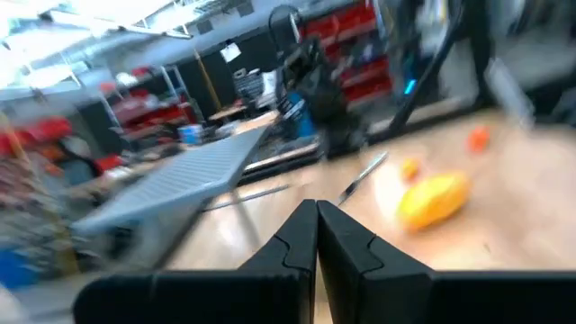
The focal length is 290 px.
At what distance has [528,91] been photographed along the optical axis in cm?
63.5

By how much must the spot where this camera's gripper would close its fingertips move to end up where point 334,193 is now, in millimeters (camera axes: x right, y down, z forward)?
(76, 36, 464)

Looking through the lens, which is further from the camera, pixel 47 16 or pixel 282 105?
pixel 47 16

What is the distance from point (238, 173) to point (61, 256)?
10.502ft

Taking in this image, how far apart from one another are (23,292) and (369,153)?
143.98 inches

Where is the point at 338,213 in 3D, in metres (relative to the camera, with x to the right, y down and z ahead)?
(0.015, 0.015, 0.091)

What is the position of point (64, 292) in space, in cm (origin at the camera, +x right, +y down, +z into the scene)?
(-194.8, 109.6, 248.2)

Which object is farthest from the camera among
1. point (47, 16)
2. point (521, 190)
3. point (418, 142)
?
point (47, 16)

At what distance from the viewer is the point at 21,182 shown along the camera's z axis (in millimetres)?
2432

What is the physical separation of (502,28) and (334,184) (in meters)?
0.52

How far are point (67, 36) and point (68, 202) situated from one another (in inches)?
91.40

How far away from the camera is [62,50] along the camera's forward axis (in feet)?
11.77

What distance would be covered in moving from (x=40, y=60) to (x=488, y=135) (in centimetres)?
473.5

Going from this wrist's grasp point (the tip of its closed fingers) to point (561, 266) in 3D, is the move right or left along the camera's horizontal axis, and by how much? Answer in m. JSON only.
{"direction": "right", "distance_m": 0.242}

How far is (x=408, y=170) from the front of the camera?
1.703ft

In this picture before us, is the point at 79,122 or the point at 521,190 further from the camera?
the point at 79,122

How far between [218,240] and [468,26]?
699 millimetres

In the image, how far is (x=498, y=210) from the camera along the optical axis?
0.37 metres

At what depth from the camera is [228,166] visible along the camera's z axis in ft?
1.34

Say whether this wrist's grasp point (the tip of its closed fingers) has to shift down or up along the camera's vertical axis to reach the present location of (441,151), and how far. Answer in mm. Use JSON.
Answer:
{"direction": "up", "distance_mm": 45}

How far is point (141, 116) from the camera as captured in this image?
12.465 ft

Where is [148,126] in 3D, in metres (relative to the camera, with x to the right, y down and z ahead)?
(-1.882, -0.510, 3.857)

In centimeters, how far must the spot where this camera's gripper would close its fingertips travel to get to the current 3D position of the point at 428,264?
27.7

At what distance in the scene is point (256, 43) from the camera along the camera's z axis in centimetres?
392.6

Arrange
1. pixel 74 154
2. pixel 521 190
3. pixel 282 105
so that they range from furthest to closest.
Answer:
pixel 74 154 → pixel 282 105 → pixel 521 190

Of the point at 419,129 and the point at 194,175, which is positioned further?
the point at 419,129

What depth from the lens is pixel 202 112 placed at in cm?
402.0
